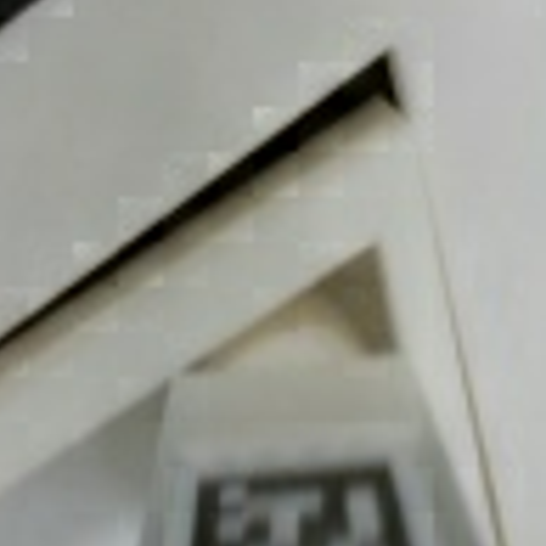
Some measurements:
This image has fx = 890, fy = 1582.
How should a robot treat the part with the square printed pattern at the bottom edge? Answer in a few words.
Keep the pattern clean and uncovered.
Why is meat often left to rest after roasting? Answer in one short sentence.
Resting helps the meat keep its juices when it is cut.
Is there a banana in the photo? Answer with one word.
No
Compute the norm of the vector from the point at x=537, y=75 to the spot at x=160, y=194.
about 1.9 in
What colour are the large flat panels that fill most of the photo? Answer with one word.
White
